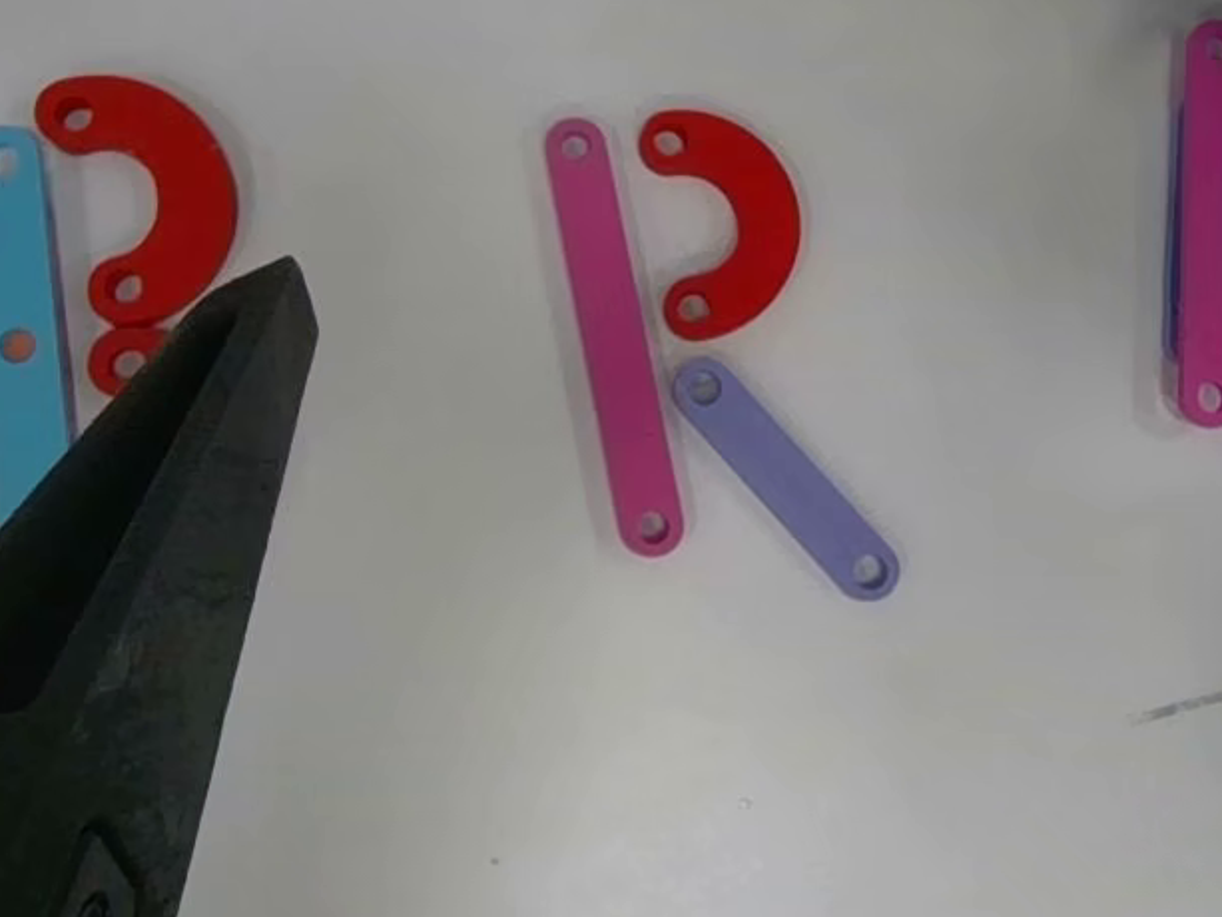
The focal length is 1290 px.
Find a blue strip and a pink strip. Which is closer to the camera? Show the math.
Blue strip: pixel (24, 369), depth ≈ 33.8 cm
Pink strip: pixel (573, 146), depth ≈ 38.1 cm
Depths: 33.8 < 38.1
Answer: blue strip
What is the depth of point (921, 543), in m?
0.38
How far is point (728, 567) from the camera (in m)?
0.37
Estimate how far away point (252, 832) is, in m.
0.34
